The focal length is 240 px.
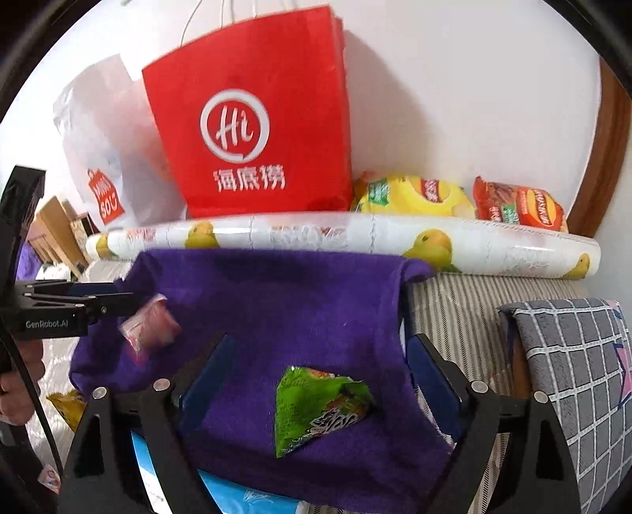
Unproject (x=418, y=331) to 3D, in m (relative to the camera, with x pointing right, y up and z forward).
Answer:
(0.090, -0.057, 0.207)

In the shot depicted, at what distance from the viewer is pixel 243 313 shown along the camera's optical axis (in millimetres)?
231

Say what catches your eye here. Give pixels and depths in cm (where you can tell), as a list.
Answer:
- cloth (277,301): 23.7 cm
- grey checked cushion (573,356)
- green triangular snack packet (316,407): 11.6 cm

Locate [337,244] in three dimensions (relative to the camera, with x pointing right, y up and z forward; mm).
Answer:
(16, 24, 230)

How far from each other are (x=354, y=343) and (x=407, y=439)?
0.097m

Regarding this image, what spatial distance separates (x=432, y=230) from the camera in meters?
0.214

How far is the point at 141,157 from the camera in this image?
24.5 centimetres

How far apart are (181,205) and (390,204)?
0.304 m

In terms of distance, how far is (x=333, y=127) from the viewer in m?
0.205

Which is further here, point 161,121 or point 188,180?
point 188,180

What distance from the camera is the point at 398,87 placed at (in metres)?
0.242

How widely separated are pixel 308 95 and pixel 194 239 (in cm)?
19.8

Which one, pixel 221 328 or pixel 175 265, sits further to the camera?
pixel 175 265

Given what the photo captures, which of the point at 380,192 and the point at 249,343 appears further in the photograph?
the point at 380,192

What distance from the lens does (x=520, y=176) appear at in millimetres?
280

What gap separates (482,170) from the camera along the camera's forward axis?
0.973 feet

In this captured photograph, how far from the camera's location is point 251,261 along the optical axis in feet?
0.820

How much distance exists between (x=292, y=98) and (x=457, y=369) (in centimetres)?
23.8
